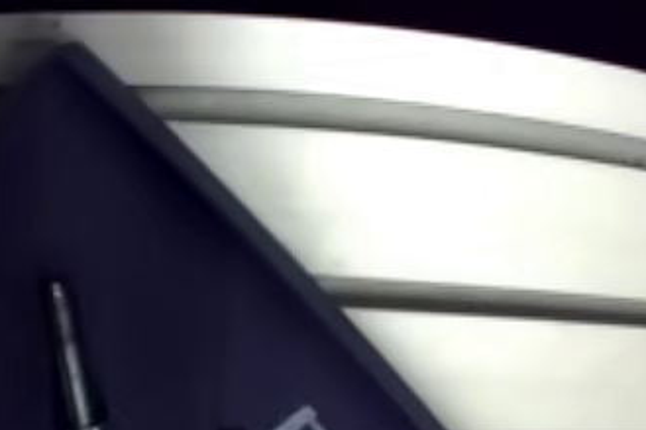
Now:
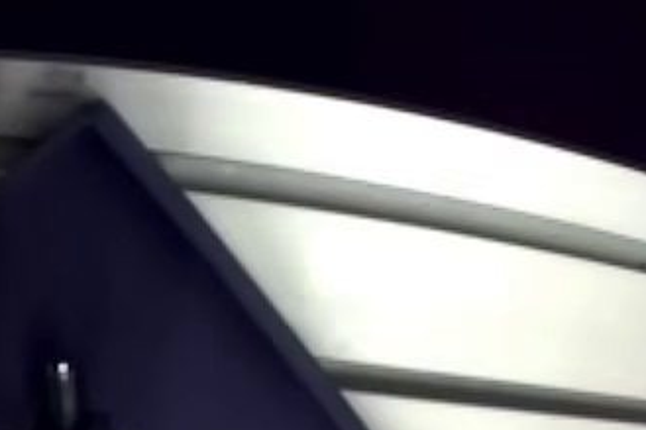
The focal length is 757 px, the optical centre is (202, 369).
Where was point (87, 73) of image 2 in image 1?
[63, 20]
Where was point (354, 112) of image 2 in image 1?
[323, 30]
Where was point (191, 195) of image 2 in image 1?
[172, 124]
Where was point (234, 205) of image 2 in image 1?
[217, 130]
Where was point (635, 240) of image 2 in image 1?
[627, 138]
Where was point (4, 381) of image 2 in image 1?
[12, 324]
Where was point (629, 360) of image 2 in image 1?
[636, 261]
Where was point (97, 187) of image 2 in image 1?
[81, 125]
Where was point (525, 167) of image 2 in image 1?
[502, 70]
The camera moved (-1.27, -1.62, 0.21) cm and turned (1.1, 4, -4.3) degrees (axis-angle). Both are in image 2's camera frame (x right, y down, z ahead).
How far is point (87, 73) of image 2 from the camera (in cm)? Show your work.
Match in image 1: (63, 20)
Lens distortion: too large to triangulate
Depth ~ 16.8 cm
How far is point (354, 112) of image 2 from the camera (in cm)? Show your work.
Match in image 1: (323, 30)
Lens distortion: too large to triangulate
Depth ~ 17.3 cm
